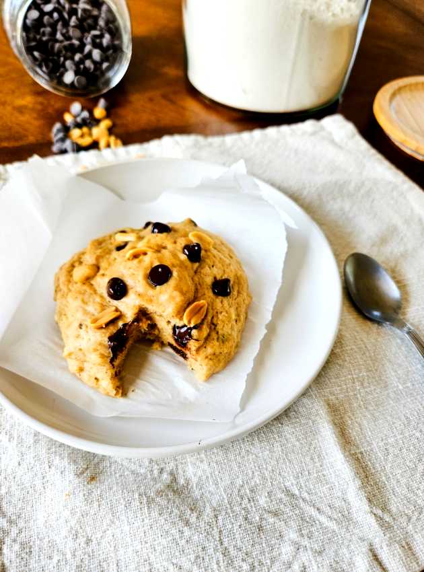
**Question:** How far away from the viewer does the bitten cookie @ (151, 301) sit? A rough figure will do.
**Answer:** Approximately 35 centimeters.

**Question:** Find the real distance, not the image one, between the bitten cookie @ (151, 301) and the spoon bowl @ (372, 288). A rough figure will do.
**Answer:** 12 centimeters

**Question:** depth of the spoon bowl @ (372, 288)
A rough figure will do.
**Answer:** Roughly 40 centimeters.

